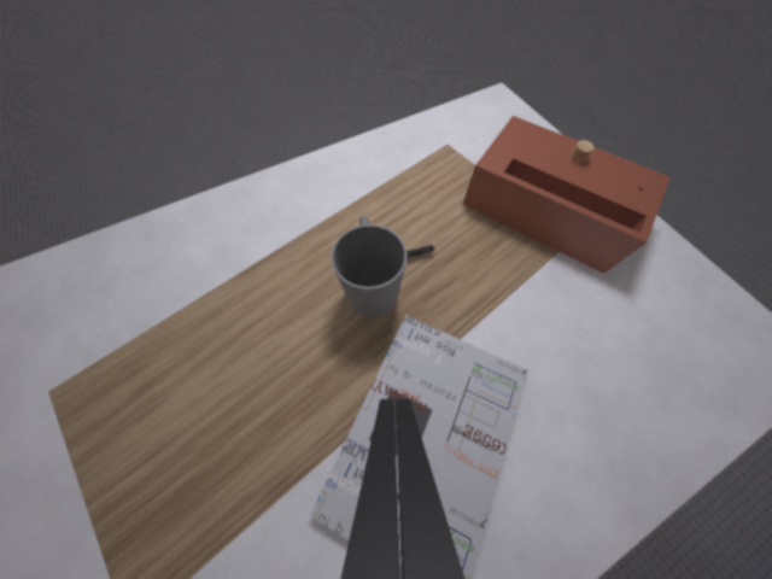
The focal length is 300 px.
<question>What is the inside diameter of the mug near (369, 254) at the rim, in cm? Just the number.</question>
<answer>7</answer>
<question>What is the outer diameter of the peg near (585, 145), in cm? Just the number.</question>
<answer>2</answer>
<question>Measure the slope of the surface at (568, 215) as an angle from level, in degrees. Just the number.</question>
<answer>89</answer>
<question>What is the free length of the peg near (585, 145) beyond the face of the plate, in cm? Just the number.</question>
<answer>2</answer>
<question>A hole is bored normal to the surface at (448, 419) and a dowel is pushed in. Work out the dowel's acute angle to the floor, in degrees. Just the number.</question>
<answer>90</answer>
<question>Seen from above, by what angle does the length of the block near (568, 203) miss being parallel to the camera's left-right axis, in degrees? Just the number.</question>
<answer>34</answer>
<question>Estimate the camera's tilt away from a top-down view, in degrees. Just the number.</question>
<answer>25</answer>
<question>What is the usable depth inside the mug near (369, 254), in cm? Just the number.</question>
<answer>8</answer>
